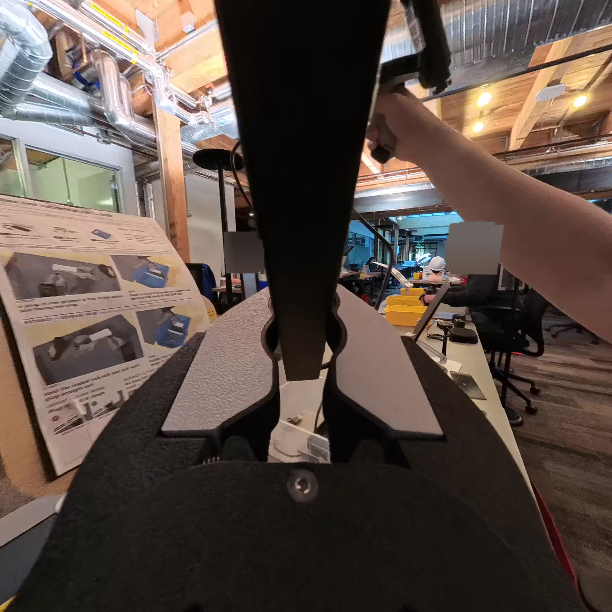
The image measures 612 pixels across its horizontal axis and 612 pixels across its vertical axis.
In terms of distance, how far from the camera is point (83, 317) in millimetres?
382

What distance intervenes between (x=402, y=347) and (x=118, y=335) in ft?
1.52

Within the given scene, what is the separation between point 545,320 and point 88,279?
5.88 m

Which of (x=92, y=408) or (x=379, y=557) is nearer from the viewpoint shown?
(x=379, y=557)

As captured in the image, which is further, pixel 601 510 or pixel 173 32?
pixel 173 32

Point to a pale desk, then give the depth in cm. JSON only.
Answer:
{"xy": [470, 367], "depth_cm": 106.7}

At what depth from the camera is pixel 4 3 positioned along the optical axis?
1.59m

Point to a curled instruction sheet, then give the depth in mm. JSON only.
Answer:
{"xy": [89, 317], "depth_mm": 388}

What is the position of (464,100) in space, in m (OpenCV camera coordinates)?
(2.319, -3.015, 3.762)

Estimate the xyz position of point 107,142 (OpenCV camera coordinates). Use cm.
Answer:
(-251.0, -207.1, 324.3)

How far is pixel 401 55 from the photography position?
6.372 feet

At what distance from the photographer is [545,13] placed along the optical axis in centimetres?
157.8

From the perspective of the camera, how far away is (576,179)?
4.63 metres

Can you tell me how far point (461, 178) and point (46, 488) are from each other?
622 millimetres

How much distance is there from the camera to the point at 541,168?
14.842 feet

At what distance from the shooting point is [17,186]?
2937 millimetres

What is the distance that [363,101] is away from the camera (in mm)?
47

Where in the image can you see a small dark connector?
[294,419]

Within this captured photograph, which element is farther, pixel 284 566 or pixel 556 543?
pixel 556 543

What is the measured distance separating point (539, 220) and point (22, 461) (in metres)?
0.64
